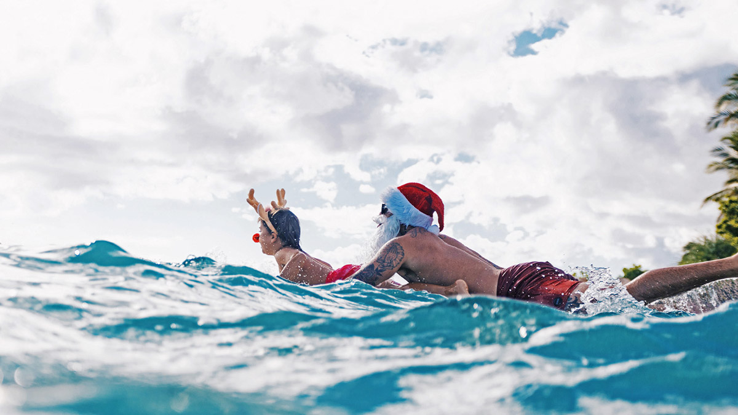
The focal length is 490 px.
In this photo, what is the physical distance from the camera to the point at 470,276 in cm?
509

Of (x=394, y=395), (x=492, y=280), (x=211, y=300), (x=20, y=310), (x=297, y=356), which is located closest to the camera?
(x=394, y=395)

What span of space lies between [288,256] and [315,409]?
18.1ft

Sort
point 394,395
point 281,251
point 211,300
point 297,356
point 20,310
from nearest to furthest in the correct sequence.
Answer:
point 394,395, point 297,356, point 20,310, point 211,300, point 281,251

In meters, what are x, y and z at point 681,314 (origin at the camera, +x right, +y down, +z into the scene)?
(2.85, 0.97, 4.45)

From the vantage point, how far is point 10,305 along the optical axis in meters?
2.80

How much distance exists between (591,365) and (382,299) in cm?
269

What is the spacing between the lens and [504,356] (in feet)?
7.43

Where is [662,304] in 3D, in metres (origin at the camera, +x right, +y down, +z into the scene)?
(2.66, 0.87, 4.42)

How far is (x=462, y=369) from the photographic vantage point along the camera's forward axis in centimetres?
216

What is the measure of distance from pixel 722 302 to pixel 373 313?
3959 millimetres

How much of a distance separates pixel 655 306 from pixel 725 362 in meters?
2.43

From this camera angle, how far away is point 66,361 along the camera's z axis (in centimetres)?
214

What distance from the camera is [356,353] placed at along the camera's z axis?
92.7 inches

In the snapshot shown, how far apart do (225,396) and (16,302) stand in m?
1.79

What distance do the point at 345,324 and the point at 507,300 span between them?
94cm

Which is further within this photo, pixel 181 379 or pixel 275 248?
pixel 275 248

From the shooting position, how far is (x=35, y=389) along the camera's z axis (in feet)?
6.14

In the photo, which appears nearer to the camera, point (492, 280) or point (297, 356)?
point (297, 356)

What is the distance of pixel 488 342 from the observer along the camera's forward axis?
244cm

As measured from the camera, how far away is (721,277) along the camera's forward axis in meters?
3.78

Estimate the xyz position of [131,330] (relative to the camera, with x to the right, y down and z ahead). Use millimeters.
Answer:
(-1247, 647, 2572)
